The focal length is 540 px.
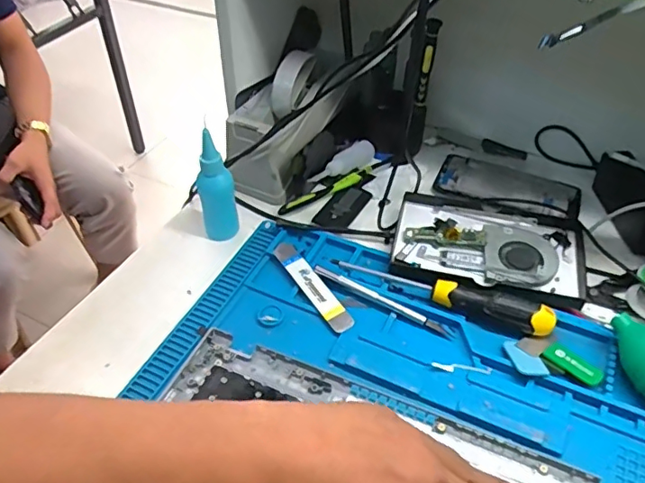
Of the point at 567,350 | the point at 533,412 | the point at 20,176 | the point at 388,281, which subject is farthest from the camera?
the point at 20,176

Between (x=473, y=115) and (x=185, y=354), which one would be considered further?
(x=473, y=115)

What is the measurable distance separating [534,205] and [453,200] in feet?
0.31

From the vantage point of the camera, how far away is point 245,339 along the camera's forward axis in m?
0.47

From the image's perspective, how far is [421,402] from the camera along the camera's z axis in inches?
16.65

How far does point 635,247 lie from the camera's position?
0.54 metres

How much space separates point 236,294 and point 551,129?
42.3 cm

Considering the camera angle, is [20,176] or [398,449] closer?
[398,449]

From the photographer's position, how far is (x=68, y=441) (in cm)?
26.8

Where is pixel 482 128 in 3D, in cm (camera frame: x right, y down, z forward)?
(20.2, -14.3, 68.2)

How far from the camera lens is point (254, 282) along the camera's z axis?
51.4cm

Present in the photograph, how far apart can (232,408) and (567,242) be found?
0.39 metres

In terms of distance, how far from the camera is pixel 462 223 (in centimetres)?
54.9

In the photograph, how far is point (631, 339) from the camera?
43.3 cm

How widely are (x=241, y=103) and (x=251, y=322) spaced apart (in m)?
0.26

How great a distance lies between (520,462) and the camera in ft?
1.29

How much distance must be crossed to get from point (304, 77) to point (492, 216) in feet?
0.83

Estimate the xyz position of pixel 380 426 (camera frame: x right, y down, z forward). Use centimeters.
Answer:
(3.5, 11.1, 32.4)

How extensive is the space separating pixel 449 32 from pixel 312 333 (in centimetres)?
40.3

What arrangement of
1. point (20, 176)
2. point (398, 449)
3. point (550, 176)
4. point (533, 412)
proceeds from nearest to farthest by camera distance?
point (398, 449), point (533, 412), point (550, 176), point (20, 176)

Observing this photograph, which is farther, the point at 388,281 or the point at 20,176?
the point at 20,176

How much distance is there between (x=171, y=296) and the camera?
0.50 meters

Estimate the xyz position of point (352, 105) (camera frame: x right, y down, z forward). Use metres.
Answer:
(0.036, -0.160, 0.637)
